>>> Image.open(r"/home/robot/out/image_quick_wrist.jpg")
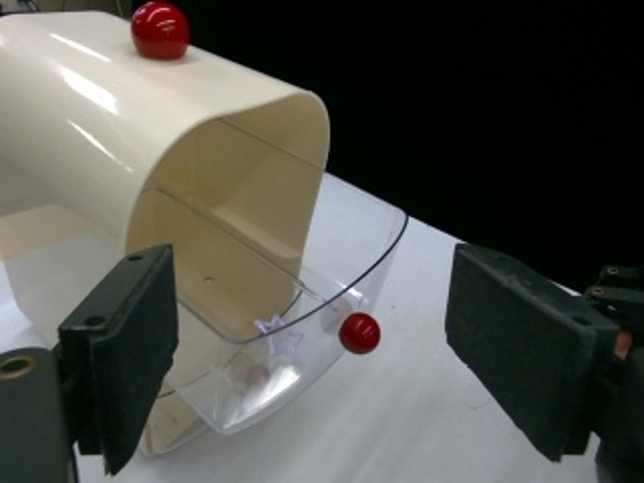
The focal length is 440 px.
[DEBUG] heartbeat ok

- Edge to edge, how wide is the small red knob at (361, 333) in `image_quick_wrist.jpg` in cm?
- Just about 1.5cm.
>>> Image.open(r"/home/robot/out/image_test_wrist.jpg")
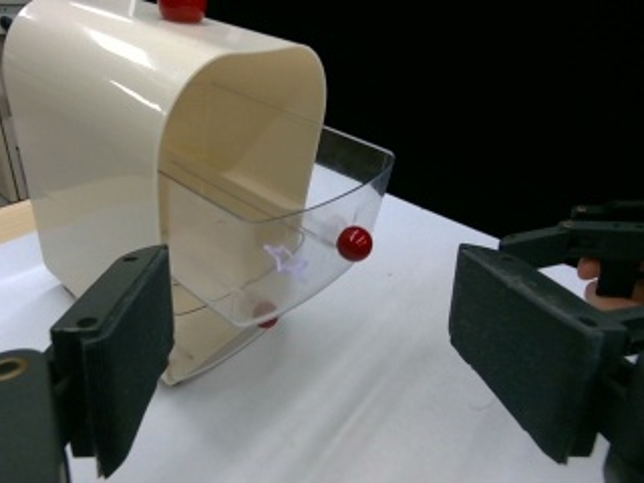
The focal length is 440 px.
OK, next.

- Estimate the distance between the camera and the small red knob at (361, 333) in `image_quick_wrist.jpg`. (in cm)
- I'd estimate 17.8cm.
